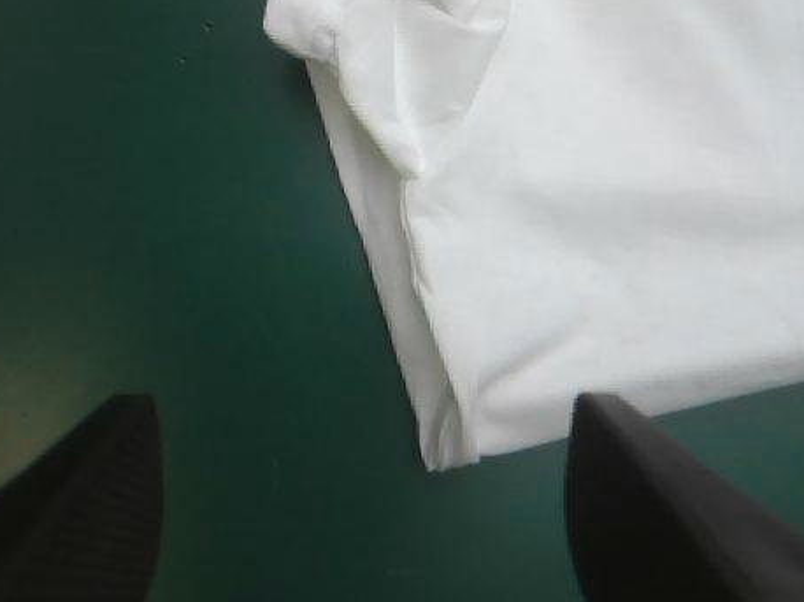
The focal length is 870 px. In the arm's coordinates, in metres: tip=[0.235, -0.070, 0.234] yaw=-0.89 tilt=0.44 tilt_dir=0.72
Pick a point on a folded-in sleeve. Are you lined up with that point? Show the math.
Folded-in sleeve: pixel (369, 23)
Where the gripper would land: (376, 361)
Offset right in the image ≈ 0.001 m
Offset up in the image ≈ 0.101 m
Image right, in the arm's axes = (cos(yaw), sin(yaw)) = (cos(-0.89), sin(-0.89)) = (0.629, -0.777)
Image up, in the arm's axes = (-sin(yaw), cos(yaw)) = (0.777, 0.629)
Move = offset right · image right + offset up · image up = 0.001 · (0.629, -0.777) + 0.101 · (0.777, 0.629) = (0.079, 0.063) m
Goal = tip + move = (0.235, -0.070) + (0.079, 0.063) = (0.314, -0.007) m
Distance to move = √(0.079² + 0.063²) = 0.101 m
Lined up (within 0.02 m)? 0.101 ≥ 0.02, so no
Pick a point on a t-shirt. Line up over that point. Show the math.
T-shirt: pixel (648, 167)
Where the gripper would land: (376, 361)
Offset right in the image ≈ 0.090 m
Offset up in the image ≈ 0.061 m
Image right, in the arm's axes = (cos(yaw), sin(yaw)) = (cos(-0.89), sin(-0.89)) = (0.629, -0.777)
Image up, in the arm's axes = (-sin(yaw), cos(yaw)) = (0.777, 0.629)
Move = offset right · image right + offset up · image up = 0.090 · (0.629, -0.777) + 0.061 · (0.777, 0.629) = (0.104, -0.032) m
Goal = tip + move = (0.235, -0.070) + (0.104, -0.032) = (0.339, -0.102) m
Distance to move = √(0.104² + (-0.032)²) = 0.109 m
Lined up before the move (within 0.02 m)? 0.109 ≥ 0.02, so no
